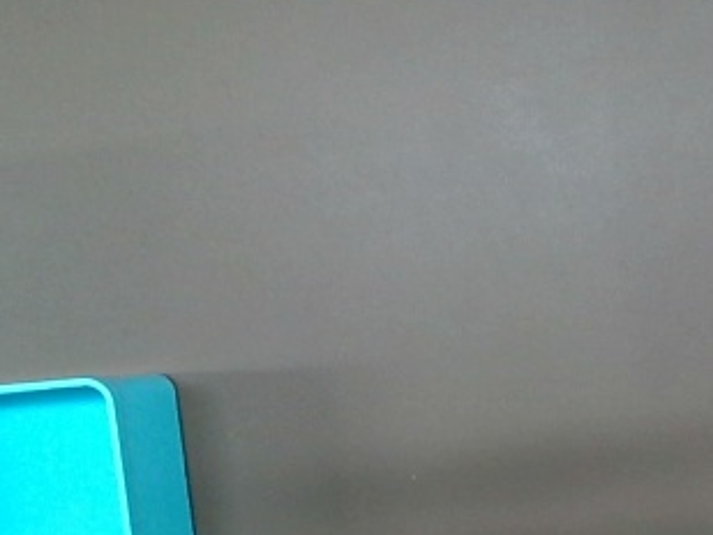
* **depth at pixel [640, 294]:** 20.6 inches
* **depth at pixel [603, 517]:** 20.8 inches
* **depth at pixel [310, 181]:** 22.2 inches
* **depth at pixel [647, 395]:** 20.6 inches
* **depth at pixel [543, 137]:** 21.1 inches
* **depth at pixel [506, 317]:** 21.3 inches
